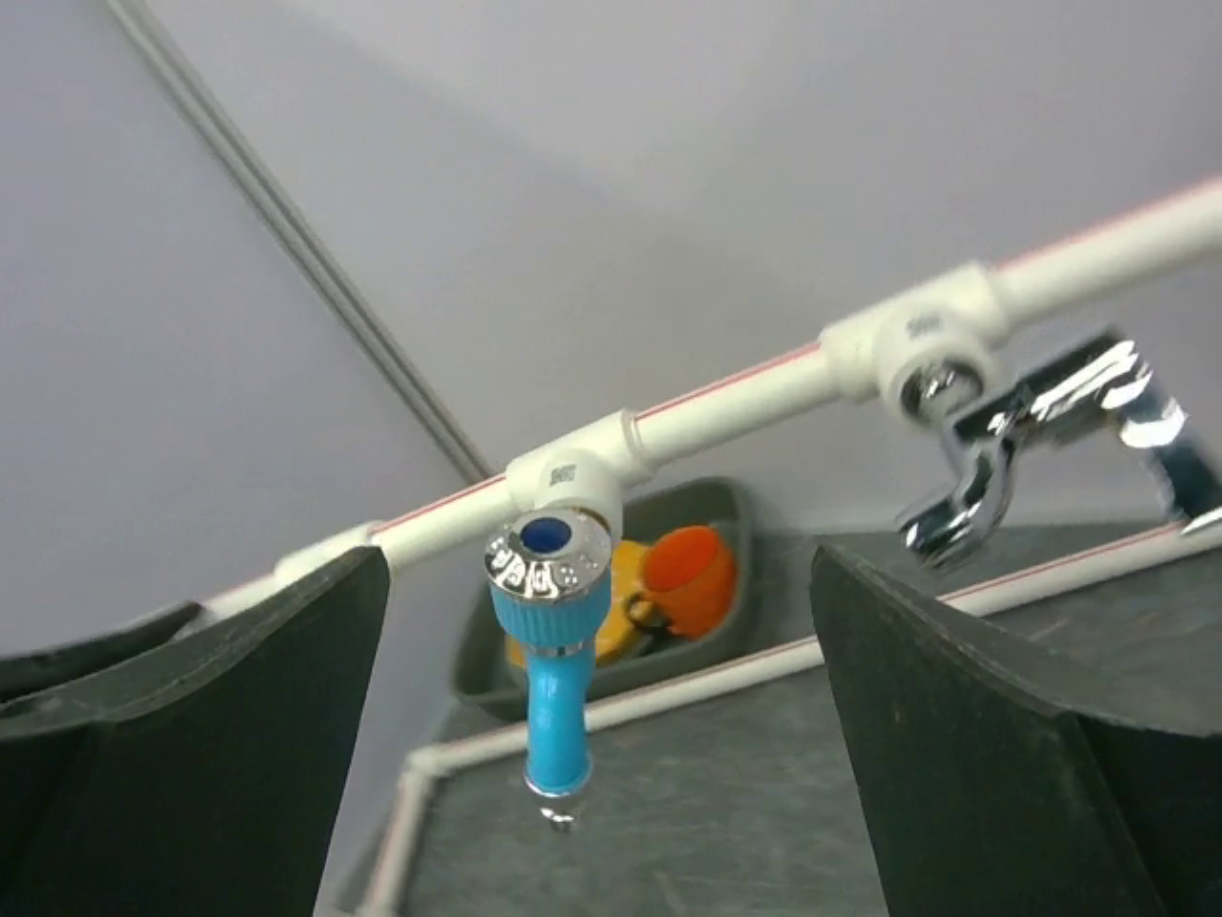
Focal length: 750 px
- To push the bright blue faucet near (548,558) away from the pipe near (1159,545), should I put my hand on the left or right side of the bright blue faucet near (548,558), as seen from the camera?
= right
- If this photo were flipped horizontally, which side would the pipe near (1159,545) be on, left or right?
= left
